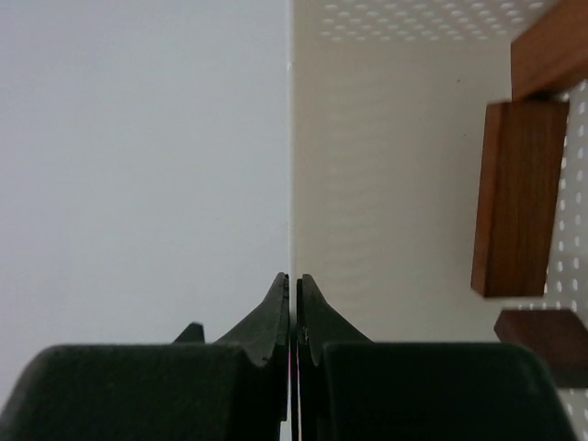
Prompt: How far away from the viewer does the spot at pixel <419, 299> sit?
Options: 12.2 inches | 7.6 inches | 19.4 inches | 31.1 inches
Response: 7.6 inches

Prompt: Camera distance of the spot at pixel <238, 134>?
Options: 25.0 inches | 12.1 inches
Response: 25.0 inches

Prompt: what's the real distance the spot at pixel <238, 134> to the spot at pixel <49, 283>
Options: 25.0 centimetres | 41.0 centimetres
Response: 41.0 centimetres

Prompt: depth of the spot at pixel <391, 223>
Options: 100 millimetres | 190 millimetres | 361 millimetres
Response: 190 millimetres

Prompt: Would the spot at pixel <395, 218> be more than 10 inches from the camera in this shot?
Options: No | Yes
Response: No

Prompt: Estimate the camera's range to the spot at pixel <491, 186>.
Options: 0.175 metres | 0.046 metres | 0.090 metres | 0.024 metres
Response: 0.175 metres

